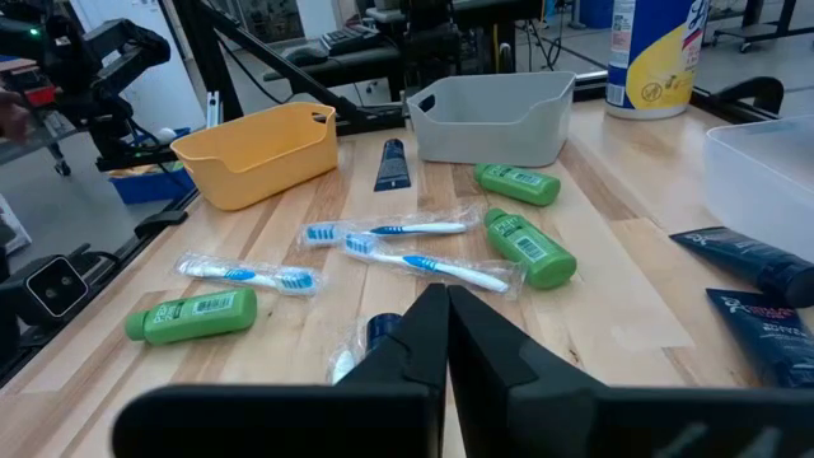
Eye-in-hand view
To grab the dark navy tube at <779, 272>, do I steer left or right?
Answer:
Right.
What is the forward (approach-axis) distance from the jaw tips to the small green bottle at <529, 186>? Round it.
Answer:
0.31 m.
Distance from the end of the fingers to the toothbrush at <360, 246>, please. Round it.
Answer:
0.29 m.
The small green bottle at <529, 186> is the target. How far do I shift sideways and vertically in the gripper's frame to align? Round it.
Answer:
0.11 m to the right, 0.05 m down.
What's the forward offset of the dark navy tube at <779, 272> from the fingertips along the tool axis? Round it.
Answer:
0.14 m.
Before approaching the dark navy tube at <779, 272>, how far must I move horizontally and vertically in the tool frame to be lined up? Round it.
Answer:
0.22 m to the right, 0.06 m down.
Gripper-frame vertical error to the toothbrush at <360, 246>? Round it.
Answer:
0.09 m down.
